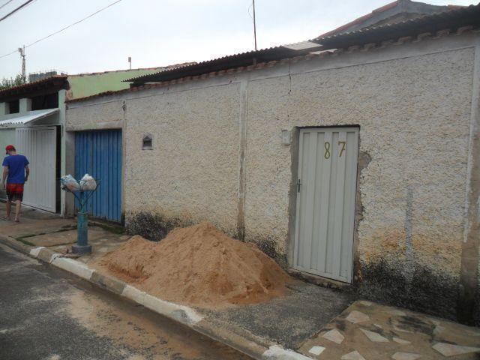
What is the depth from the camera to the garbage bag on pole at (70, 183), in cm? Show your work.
Opposite edges: (60, 184), (79, 184)
Actual span parallel to the image plane ≈ 30.1 cm
Span in pixels = 79 - 60 = 19 px
Focal length ≈ 390 px
Distance = focal length × actual span / span in pixels = 390 × 30.1 / 19 = 617.8 cm
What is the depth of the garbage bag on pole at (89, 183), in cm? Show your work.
Opposite edges: (79, 183), (96, 183)
Actual span parallel to the image plane ≈ 28.3 cm
Span in pixels = 96 - 79 = 17 px
Distance = focal length × actual span / span in pixels = 390 × 28.3 / 17 = 649.2 cm
